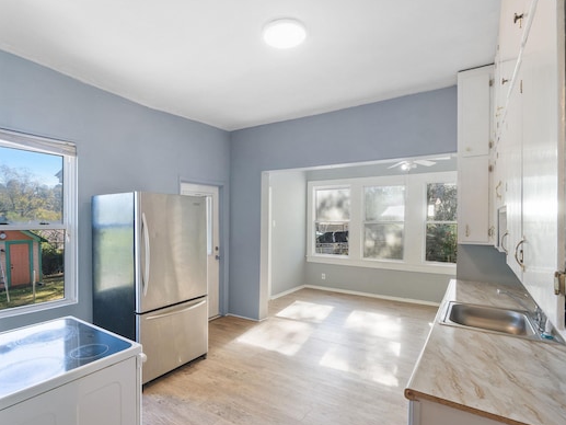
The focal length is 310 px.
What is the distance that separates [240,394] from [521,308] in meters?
2.14

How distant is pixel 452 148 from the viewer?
2.98 metres

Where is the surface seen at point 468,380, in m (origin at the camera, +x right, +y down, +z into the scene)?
(0.70, 0.64, 1.17)

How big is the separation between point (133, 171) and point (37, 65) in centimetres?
112

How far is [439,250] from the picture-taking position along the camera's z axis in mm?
5191

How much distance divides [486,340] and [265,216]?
3047mm

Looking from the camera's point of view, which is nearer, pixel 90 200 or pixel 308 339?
pixel 90 200

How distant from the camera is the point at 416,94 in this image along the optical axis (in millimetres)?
3147

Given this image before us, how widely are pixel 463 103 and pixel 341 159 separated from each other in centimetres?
130

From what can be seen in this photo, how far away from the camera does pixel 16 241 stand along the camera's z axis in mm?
2387

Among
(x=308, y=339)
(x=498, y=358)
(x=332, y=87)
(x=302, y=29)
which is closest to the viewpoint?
(x=498, y=358)

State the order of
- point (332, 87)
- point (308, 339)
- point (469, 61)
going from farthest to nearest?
point (308, 339) → point (332, 87) → point (469, 61)

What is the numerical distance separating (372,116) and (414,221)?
103 inches

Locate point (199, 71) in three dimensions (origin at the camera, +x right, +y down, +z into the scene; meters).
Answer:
(-0.73, -1.22, 2.69)

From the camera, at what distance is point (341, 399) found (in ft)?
7.98

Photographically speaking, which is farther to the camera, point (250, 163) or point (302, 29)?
point (250, 163)

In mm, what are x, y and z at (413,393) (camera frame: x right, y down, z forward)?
(462, 644, 1093)

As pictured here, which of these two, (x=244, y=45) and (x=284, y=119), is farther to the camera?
(x=284, y=119)

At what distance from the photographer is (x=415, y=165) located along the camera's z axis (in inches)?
206

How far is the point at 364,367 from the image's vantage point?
296cm

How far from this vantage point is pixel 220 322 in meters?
4.14

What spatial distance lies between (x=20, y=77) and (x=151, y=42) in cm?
107

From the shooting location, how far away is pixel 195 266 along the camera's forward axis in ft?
9.83
